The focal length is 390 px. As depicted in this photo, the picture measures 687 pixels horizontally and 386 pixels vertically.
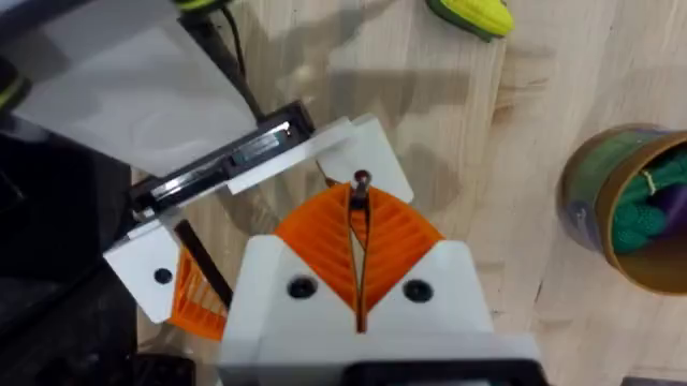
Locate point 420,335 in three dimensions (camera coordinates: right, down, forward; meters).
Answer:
(0.022, 0.046, 0.121)

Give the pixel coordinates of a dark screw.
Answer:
[359, 179]

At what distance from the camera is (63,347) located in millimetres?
1599

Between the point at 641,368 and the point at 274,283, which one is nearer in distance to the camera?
the point at 274,283

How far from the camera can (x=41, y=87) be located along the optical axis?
11.6 cm

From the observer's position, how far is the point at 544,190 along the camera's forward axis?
0.402 metres

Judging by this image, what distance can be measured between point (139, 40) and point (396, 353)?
4.73 inches

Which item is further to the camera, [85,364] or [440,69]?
[85,364]

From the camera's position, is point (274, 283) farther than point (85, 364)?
No

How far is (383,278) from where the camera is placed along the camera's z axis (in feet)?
0.500

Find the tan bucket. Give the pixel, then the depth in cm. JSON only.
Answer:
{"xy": [628, 209], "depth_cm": 34.4}

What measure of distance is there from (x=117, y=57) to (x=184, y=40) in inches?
0.95

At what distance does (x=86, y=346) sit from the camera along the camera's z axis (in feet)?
5.208

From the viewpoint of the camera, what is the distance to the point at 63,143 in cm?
127.6

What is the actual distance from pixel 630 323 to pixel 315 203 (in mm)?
450

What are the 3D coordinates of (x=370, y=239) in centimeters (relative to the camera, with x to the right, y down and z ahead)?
(1.0, 2.2, 16.8)

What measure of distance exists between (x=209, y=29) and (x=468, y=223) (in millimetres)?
313

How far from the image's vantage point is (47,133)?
4.158 feet

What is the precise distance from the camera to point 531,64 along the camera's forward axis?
37.1 cm
